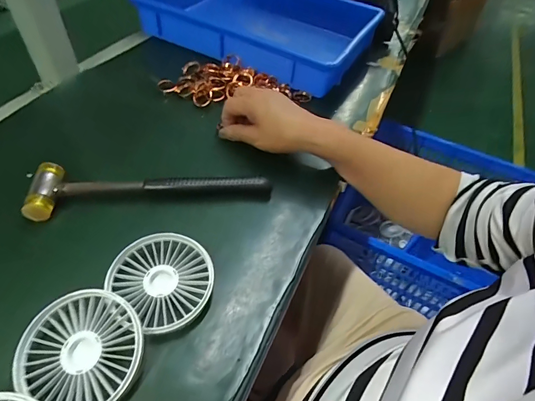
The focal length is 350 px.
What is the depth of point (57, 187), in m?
0.355
